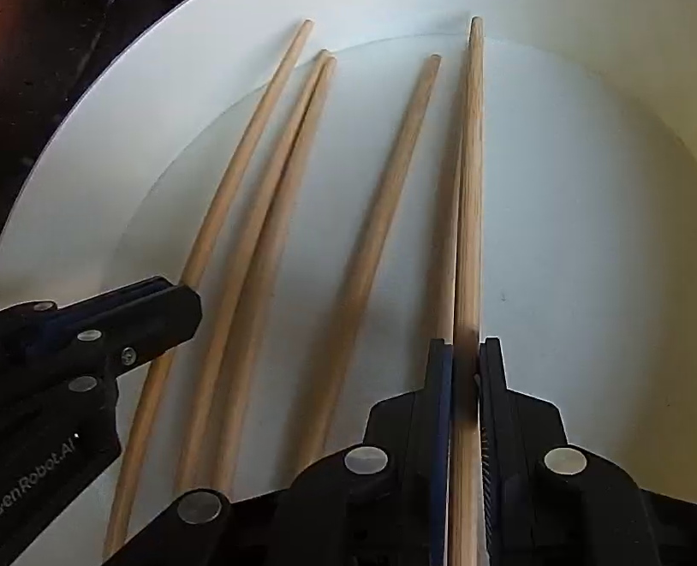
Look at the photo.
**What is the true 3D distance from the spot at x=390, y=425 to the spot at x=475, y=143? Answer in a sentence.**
Between the spot at x=390, y=425 and the spot at x=475, y=143, the distance is 111 millimetres.

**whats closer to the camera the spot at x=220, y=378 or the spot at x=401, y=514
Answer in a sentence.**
Checking the spot at x=220, y=378 against the spot at x=401, y=514, the one with less depth is the spot at x=401, y=514.

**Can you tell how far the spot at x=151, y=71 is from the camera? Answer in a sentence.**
The spot at x=151, y=71 appears at a camera distance of 213 millimetres.

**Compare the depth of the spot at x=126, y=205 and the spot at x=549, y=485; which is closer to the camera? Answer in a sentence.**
Out of the spot at x=126, y=205 and the spot at x=549, y=485, closest to the camera is the spot at x=549, y=485.

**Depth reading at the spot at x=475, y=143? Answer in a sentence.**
In this image, the depth of the spot at x=475, y=143 is roughly 170 millimetres.

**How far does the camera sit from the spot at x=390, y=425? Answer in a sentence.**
The spot at x=390, y=425 has a depth from the camera of 94 millimetres.

